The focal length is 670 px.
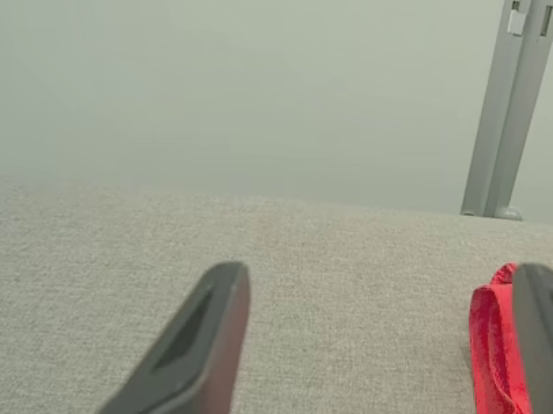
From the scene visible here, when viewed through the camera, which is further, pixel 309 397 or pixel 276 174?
pixel 276 174

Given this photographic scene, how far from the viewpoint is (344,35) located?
78.2cm

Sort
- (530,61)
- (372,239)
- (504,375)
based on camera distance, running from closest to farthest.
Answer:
(504,375), (372,239), (530,61)

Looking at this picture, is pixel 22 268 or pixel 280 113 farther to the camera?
pixel 280 113

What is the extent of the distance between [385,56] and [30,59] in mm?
411

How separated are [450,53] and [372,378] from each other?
56.0 centimetres

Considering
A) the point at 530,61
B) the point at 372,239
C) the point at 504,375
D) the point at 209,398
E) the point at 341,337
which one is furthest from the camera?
the point at 530,61

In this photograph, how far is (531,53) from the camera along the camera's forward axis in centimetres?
78.4

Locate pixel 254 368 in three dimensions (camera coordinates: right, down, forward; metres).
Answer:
(-0.010, 0.078, 0.321)

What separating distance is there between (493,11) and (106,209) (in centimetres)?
51.8

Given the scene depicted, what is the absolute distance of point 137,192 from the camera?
51.2 centimetres

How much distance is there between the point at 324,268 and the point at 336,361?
9.4 cm

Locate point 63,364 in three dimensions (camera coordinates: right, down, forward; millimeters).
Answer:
(-99, 74, 321)

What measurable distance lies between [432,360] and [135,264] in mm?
186

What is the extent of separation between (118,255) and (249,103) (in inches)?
17.31

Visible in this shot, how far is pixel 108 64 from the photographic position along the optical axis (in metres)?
0.811

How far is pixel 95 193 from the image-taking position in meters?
0.506

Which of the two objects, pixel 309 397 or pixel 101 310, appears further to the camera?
pixel 101 310

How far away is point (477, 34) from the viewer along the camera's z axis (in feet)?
2.532

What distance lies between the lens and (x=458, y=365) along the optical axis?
12.92 inches

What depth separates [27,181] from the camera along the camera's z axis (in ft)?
1.715

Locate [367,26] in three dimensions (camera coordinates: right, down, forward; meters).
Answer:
(0.107, -0.210, 0.775)

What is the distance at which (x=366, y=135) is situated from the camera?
827 millimetres
